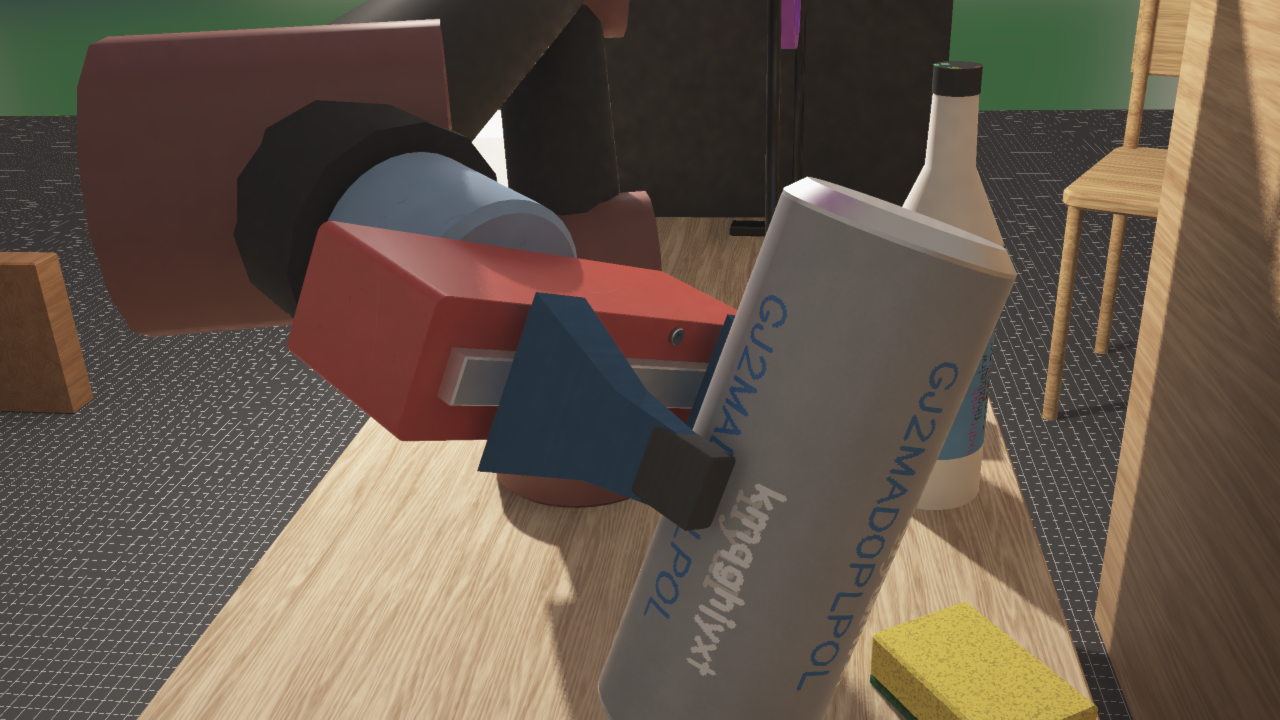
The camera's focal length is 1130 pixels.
What distance separates point 343,655 from point 82,287?
[A] 2860 millimetres
[B] 5991 millimetres
A
For this image, determine the depth of point 616,269.
[A] 3371 millimetres
[B] 346 millimetres
[C] 740 millimetres
[D] 1579 millimetres
B
So how much further back is point 343,655 than the can at pixel 812,456, then?
[A] 852 millimetres
[B] 226 millimetres
[C] 116 millimetres
[D] 438 millimetres
D
